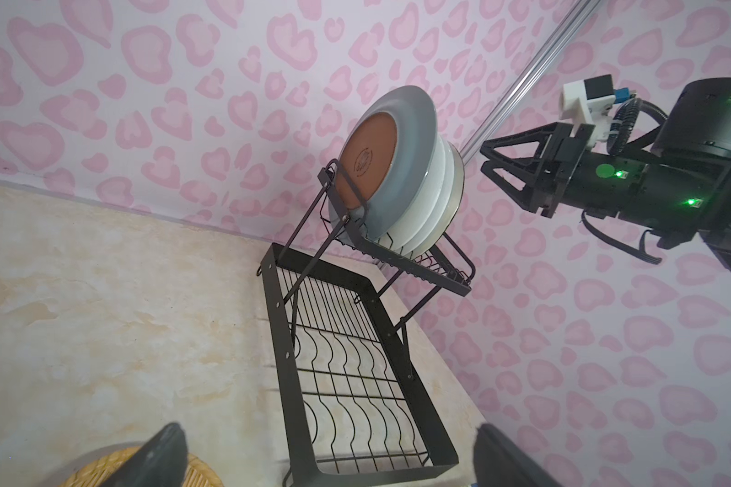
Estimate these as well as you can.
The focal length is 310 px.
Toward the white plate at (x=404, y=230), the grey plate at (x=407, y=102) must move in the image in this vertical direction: down.
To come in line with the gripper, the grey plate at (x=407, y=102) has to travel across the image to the left.
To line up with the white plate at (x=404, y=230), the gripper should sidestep right.
